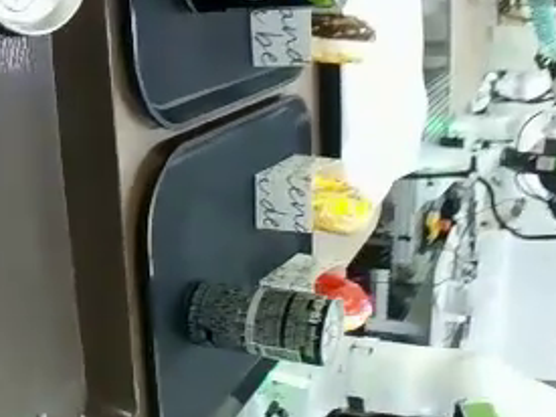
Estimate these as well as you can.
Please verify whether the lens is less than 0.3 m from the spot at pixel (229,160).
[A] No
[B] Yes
A
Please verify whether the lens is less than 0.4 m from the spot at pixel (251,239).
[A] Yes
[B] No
B
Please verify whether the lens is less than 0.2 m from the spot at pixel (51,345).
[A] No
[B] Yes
A
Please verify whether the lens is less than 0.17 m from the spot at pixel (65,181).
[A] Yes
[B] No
B
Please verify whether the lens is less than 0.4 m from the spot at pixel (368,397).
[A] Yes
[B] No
B
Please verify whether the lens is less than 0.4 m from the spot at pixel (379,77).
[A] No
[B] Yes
A
